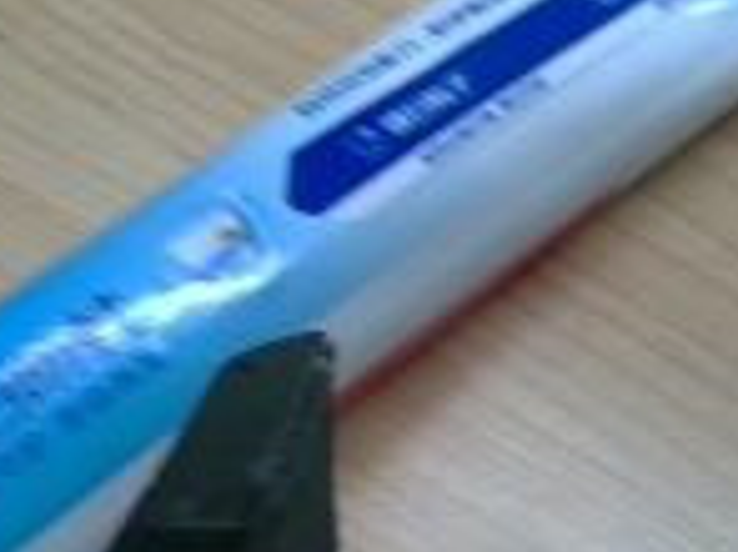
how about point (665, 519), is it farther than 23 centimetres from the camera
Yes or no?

No.

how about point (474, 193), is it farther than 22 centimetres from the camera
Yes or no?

No.

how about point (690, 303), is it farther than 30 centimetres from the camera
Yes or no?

No.

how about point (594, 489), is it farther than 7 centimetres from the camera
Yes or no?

Yes.

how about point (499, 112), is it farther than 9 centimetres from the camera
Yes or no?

Yes.

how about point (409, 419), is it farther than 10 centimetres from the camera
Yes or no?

Yes.

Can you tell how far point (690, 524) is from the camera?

Point (690, 524) sits about 14.3 centimetres away.

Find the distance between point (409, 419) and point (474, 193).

About 3.5 centimetres apart.

